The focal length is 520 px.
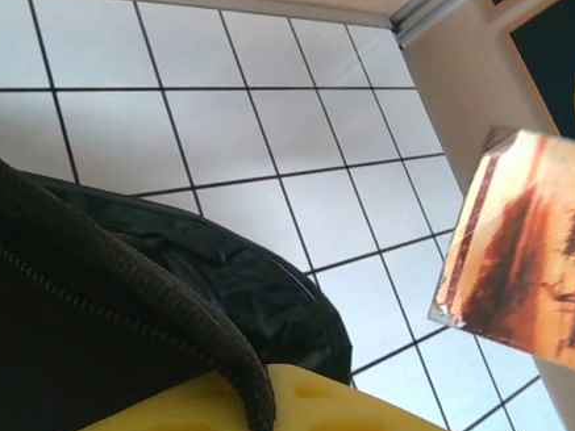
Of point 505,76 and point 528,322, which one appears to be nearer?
point 528,322

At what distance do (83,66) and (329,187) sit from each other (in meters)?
0.271

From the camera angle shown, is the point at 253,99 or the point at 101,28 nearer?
the point at 101,28

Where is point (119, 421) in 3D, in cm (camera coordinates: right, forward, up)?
(-2.3, 7.0, -2.8)

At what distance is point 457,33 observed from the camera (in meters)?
0.761

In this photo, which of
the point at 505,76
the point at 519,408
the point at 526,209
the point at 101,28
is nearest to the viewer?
the point at 526,209

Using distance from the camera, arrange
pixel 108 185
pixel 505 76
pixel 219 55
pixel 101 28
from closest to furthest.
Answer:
pixel 108 185 < pixel 101 28 < pixel 219 55 < pixel 505 76

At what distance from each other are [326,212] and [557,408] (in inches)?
17.99

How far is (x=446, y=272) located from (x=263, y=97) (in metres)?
0.331

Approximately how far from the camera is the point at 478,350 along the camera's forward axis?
23.98 inches

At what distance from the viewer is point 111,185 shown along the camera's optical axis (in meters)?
0.409

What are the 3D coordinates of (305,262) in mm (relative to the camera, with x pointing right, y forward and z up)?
(17, 503, -45)

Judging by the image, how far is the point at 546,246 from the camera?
0.250 m

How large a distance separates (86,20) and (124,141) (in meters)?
0.121

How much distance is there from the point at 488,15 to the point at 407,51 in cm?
13.1

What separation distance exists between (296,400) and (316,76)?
1.858 feet

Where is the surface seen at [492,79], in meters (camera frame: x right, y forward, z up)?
(0.283, 0.734, 0.189)

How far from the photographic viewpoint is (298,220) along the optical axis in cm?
51.6

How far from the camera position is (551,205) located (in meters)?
0.248

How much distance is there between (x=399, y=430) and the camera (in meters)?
0.070

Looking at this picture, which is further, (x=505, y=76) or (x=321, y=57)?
(x=505, y=76)

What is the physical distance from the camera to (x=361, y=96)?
64.7 cm

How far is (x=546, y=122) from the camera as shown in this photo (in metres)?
0.694
